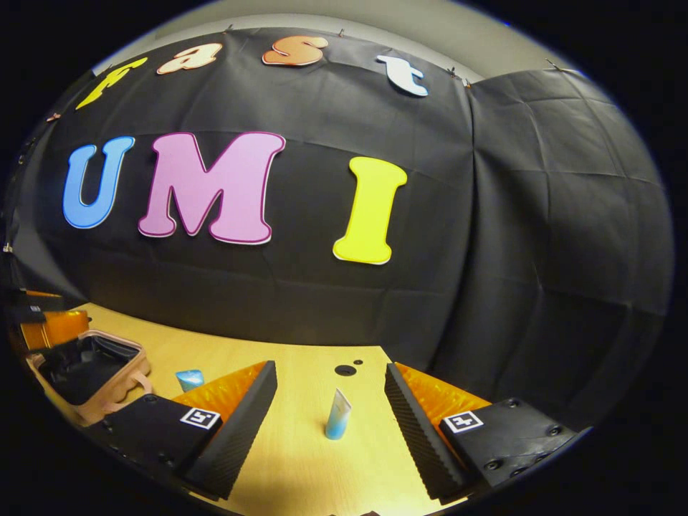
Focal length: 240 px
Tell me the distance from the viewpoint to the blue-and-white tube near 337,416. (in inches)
Its depth is about 10.6 inches.

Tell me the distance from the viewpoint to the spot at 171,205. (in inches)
Its depth is about 16.9 inches.

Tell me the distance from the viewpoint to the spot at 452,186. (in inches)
Its depth is about 26.9 inches.

